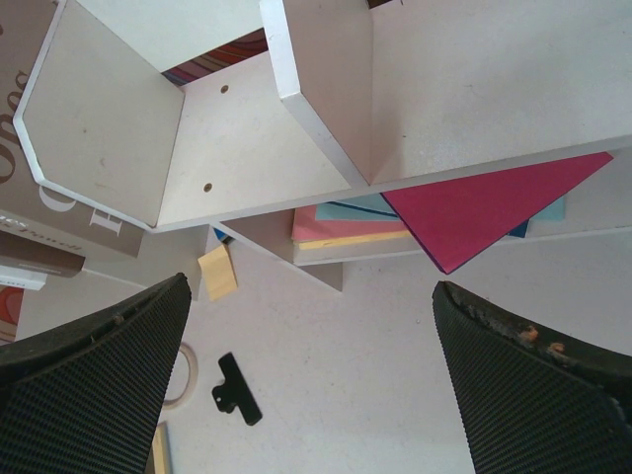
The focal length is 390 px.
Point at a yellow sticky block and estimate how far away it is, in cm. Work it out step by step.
Location: (215, 266)
Edge pixels: (211, 251), (225, 296)
Size in pixels = √((225 - 211)² + (296 - 251)²) = 47 px
Physical size ≈ 7.6 cm
Distance from the camera = focal length · physical size / size in pixels = 390 · 7.6 / 47 = 63.1 cm
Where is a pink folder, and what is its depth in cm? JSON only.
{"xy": [455, 217], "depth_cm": 32.2}
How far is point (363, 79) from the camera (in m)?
0.242
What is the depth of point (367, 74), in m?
0.252
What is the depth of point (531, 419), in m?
0.084
